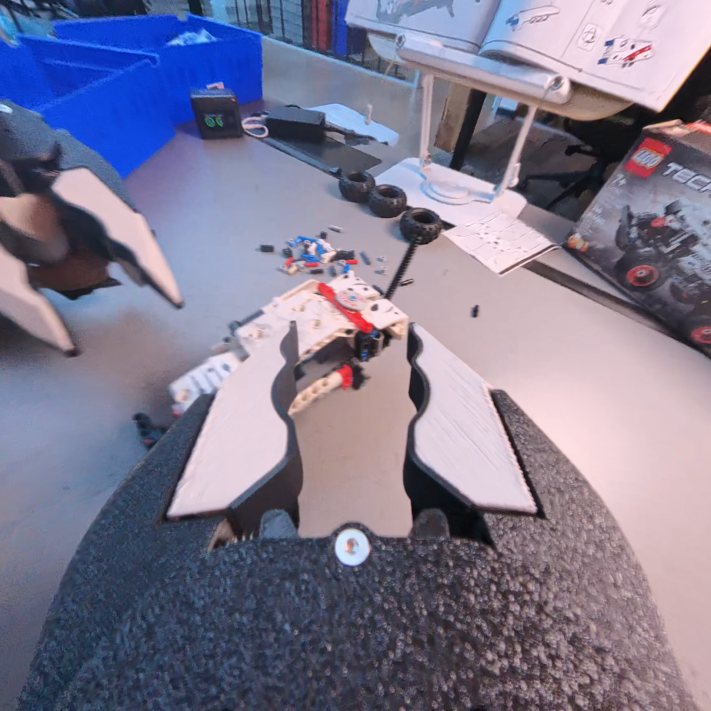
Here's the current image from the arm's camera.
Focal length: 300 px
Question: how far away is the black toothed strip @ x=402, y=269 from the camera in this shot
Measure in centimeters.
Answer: Approximately 36.0cm.

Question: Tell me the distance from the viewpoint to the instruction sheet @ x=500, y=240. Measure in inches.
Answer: Roughly 16.2in from the viewpoint.

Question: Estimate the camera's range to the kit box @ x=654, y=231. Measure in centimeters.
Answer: The depth is 32.7cm.

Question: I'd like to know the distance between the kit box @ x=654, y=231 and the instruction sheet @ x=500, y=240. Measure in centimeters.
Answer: About 15.4cm.

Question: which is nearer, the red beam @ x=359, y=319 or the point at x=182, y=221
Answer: Should be the red beam @ x=359, y=319.

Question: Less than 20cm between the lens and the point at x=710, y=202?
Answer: No.

